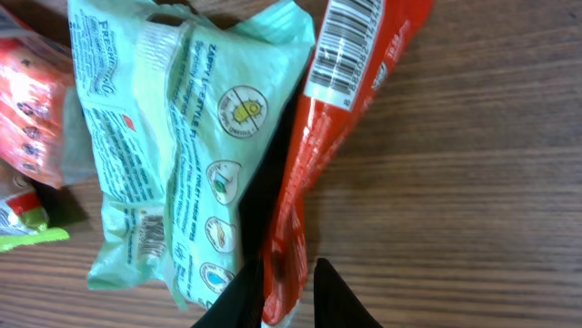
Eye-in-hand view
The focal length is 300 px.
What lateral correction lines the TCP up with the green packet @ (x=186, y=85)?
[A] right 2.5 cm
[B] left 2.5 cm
[B]

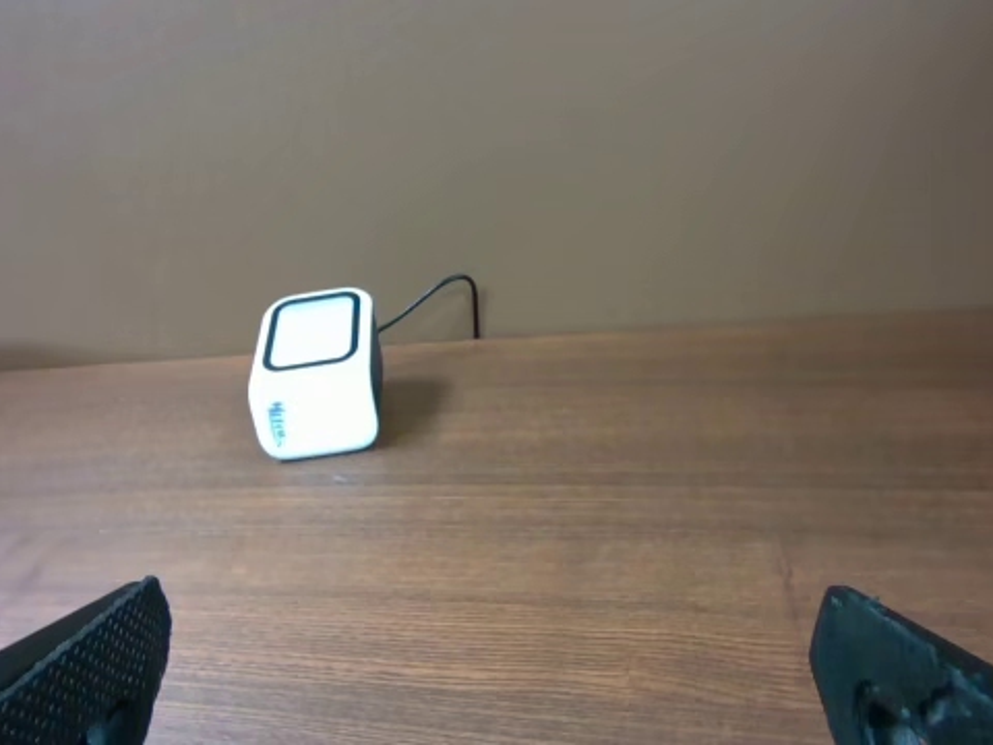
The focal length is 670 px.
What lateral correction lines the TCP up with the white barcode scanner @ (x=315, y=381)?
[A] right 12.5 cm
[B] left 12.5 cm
[B]

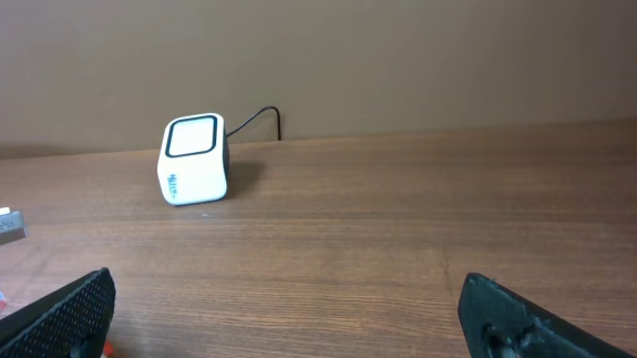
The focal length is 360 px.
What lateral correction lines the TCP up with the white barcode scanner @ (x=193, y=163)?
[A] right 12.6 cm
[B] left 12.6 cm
[B]

